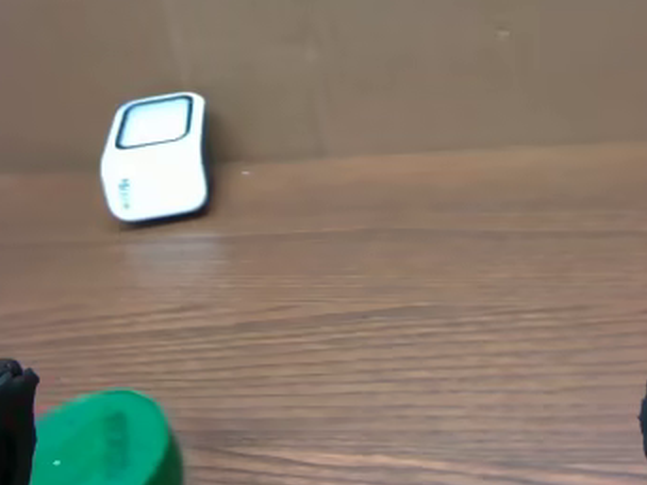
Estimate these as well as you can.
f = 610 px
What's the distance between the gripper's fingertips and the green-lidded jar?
approximately 17.2 cm
